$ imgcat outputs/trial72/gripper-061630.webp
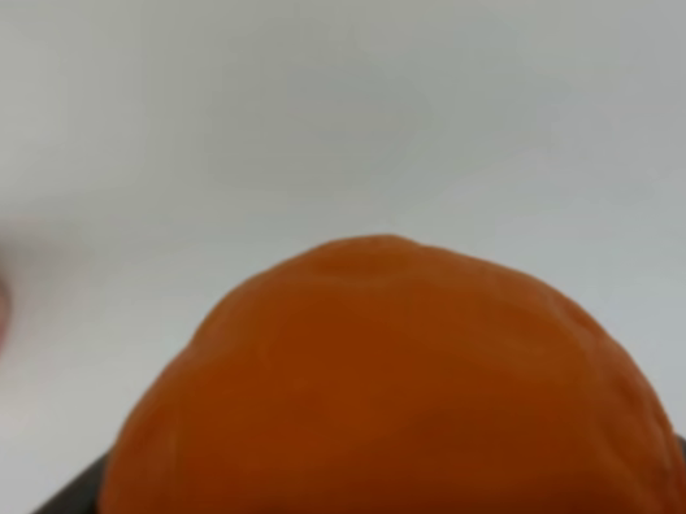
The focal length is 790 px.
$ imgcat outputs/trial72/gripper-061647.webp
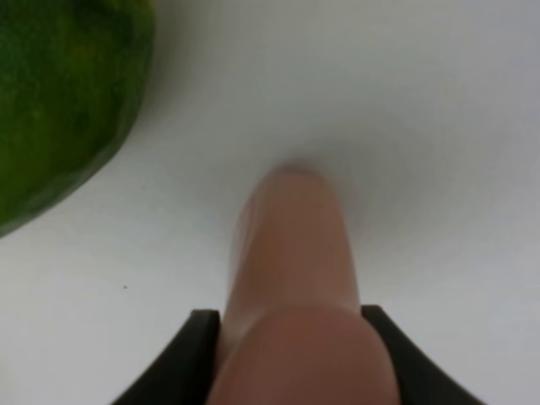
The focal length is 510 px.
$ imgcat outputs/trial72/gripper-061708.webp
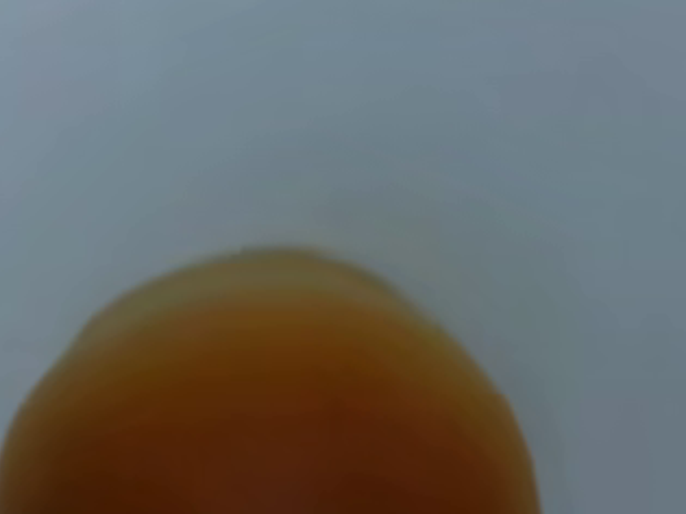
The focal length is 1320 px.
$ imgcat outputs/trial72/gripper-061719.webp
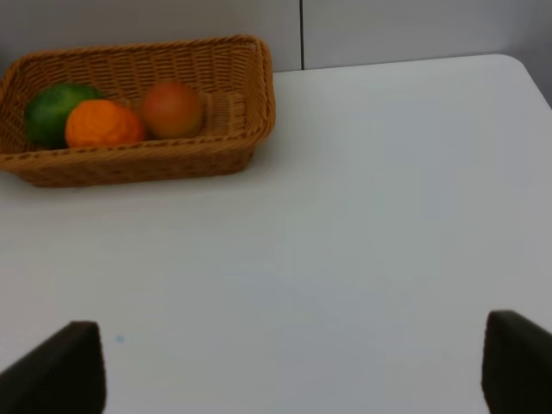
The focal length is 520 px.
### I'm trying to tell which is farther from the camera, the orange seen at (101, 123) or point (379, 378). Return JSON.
{"value": "orange seen at (101, 123)"}

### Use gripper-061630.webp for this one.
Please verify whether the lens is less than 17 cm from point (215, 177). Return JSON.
{"value": false}

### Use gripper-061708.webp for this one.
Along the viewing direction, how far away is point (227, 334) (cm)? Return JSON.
{"value_cm": 13.9}

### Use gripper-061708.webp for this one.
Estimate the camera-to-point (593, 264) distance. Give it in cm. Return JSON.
{"value_cm": 17.8}

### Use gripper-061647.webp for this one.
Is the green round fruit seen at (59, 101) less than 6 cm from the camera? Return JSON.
{"value": false}

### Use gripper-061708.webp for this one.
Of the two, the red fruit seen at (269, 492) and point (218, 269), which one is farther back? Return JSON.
{"value": "point (218, 269)"}

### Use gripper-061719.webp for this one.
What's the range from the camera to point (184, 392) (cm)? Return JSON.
{"value_cm": 39.0}

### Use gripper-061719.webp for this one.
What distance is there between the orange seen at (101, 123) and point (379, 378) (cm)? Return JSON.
{"value_cm": 33.0}

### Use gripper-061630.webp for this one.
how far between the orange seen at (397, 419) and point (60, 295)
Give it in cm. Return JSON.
{"value_cm": 18.0}

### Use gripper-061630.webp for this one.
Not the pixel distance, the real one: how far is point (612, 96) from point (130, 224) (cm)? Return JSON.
{"value_cm": 14.2}

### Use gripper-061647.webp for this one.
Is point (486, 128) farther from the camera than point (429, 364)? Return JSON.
{"value": true}

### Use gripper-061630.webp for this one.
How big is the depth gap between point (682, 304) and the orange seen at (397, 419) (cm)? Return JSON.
{"value_cm": 17.4}

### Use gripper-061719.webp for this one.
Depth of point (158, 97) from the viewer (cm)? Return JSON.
{"value_cm": 53.4}

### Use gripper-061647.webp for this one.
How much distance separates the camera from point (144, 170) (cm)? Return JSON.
{"value_cm": 15.0}

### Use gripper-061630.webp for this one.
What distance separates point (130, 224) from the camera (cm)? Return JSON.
{"value_cm": 22.8}

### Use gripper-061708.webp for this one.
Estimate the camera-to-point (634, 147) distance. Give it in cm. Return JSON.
{"value_cm": 17.3}

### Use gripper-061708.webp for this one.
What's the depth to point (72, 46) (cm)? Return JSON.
{"value_cm": 16.4}

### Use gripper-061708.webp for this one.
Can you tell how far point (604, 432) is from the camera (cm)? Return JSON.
{"value_cm": 18.7}

